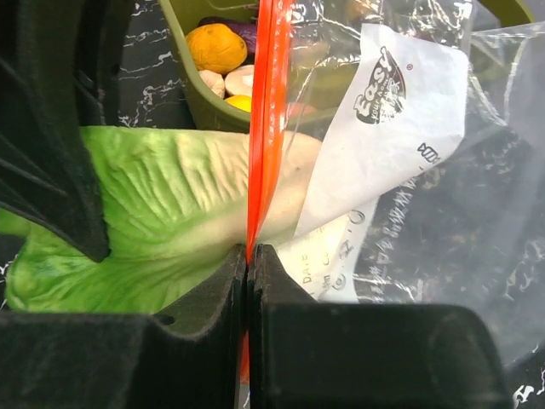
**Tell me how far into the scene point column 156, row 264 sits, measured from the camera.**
161 millimeters

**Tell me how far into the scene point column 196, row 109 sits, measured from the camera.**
362 millimeters

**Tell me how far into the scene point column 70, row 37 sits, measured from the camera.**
116 millimeters

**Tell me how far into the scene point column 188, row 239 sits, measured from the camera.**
151 millimeters

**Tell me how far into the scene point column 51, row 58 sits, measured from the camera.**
114 millimeters

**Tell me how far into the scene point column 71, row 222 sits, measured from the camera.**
157 millimeters

